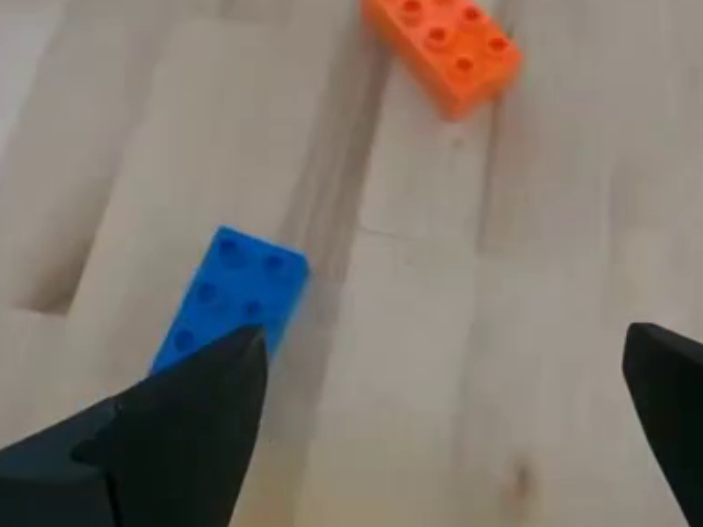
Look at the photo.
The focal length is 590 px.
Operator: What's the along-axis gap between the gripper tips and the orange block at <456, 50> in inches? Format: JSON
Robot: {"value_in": 5.4}
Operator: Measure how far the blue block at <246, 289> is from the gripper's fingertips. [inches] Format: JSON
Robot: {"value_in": 3.8}
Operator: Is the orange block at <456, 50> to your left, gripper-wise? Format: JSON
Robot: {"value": false}
